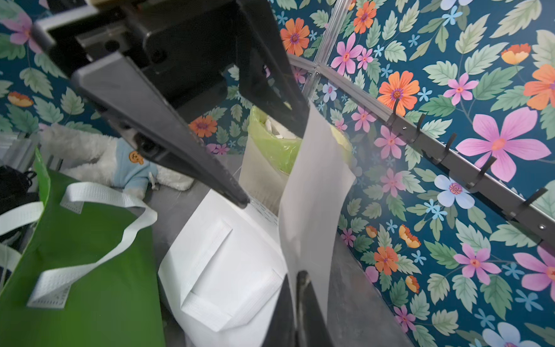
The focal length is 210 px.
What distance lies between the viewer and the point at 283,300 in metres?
0.080

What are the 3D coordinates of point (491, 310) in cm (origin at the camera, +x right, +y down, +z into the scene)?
(42.8, 25.7, 40.3)

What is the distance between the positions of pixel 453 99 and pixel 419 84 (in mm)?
90

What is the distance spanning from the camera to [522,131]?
351 millimetres

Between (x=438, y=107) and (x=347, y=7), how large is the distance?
0.465 m

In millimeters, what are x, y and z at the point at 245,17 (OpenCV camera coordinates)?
(-18, -83, 118)

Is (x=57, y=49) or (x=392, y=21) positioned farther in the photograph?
(x=392, y=21)

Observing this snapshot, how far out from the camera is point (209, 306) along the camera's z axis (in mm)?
329

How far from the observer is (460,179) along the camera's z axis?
0.438 meters

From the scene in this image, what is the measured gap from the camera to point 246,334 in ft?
1.027

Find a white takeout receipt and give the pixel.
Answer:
(315, 188)

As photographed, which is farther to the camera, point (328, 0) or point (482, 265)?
point (328, 0)

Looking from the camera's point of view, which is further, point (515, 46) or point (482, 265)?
point (482, 265)

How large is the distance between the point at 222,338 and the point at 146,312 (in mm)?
119

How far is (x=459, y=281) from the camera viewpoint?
17.60 inches

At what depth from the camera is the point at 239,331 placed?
12.46 inches

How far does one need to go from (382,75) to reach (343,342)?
658 millimetres

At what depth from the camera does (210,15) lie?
0.112 m
